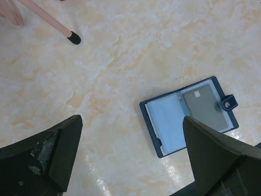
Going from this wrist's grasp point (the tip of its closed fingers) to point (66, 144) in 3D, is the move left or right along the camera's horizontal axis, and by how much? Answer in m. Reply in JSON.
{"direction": "left", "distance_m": 0.043}

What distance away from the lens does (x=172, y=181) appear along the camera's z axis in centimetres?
31.6

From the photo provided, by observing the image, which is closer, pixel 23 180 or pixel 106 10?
pixel 23 180

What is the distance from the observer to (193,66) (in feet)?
1.120

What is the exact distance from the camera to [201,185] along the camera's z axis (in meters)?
0.109

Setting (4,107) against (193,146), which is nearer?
(193,146)

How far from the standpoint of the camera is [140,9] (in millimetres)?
369

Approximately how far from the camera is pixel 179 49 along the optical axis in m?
0.349

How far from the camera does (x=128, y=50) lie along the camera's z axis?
35.9cm

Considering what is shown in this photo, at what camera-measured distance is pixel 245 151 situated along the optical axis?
0.074 metres

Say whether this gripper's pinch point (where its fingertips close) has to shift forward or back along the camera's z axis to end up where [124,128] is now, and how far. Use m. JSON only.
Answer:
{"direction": "forward", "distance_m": 0.189}

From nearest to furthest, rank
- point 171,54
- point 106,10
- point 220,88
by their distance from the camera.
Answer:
point 220,88 → point 171,54 → point 106,10

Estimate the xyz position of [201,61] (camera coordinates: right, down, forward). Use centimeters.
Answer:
(13.8, -7.1, 34.1)

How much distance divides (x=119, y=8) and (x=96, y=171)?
33.5 cm

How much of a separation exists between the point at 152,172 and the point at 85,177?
12.6 centimetres

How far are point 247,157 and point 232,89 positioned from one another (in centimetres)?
30.2

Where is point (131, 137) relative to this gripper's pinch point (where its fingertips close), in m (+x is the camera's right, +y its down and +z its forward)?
(0.002, 0.055, 0.185)

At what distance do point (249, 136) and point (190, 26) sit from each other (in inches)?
9.30

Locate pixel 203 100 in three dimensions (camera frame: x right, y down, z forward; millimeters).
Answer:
(132, 5, 319)

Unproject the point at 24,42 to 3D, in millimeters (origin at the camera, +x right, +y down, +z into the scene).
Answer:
(-234, -122, 386)

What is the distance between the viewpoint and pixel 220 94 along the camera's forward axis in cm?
32.3

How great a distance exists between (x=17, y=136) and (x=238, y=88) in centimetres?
44.4

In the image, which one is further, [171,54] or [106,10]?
[106,10]

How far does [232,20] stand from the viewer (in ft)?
1.136

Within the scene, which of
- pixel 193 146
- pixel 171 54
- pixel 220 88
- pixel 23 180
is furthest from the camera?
pixel 171 54

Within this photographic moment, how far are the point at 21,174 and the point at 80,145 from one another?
284 millimetres

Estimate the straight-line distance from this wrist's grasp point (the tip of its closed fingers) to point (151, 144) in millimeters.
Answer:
196
